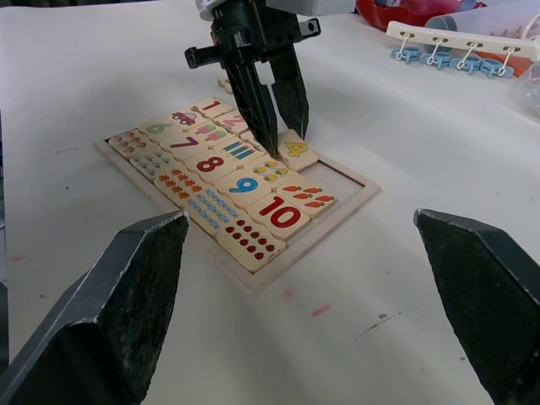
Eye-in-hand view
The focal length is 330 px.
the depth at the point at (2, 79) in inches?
14.5 inches

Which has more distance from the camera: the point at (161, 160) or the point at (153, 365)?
The point at (161, 160)

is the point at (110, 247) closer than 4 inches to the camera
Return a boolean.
True

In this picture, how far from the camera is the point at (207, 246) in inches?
7.7 inches

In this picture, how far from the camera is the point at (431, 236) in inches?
3.6 inches

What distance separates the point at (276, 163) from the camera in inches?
10.0 inches

